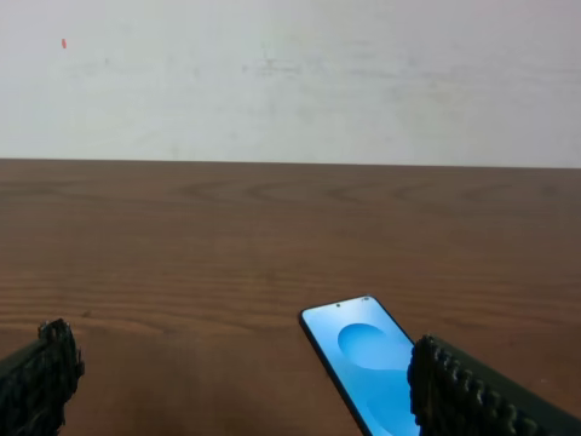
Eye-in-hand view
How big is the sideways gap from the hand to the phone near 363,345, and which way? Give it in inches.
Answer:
Right 3.7 in.
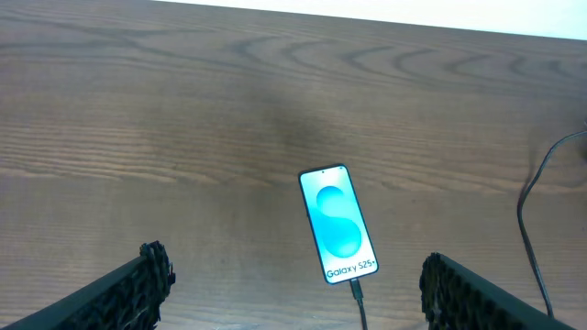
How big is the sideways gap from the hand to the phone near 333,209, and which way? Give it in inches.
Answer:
Right 2.1 in.
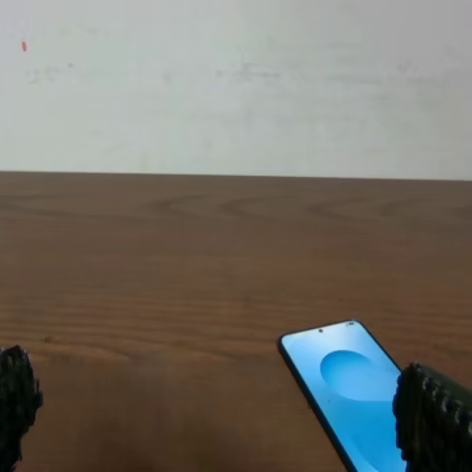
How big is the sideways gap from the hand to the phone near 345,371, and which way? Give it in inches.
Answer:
Right 3.7 in.
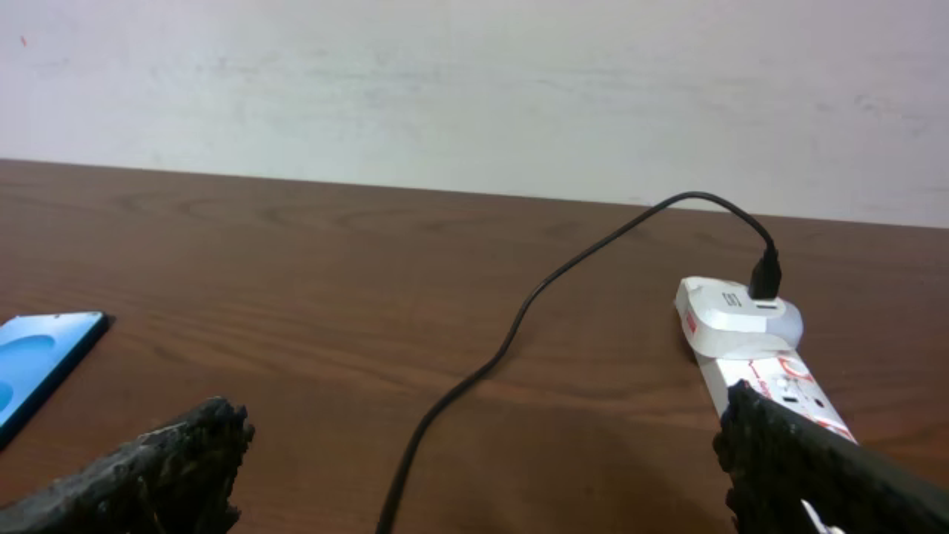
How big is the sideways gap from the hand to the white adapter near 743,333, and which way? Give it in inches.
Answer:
Right 7.0 in.
